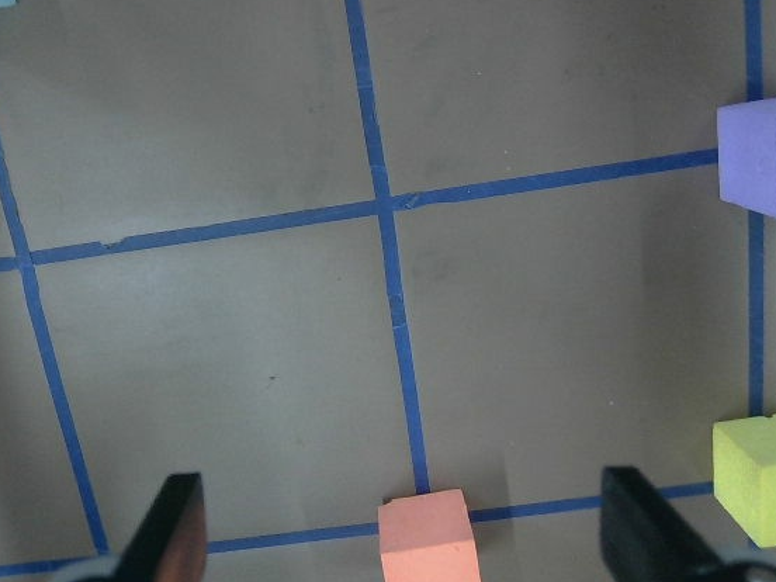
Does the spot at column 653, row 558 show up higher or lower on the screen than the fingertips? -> In the photo, the spot at column 653, row 558 appears lower than the fingertips.
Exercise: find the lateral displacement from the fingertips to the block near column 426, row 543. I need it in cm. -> Around 3.6 centimetres to the right.
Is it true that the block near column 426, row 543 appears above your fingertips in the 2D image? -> No.
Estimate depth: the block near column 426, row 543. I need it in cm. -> 42.0 centimetres from the camera.
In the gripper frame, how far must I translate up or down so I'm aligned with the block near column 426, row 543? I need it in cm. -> 15.9 centimetres down.
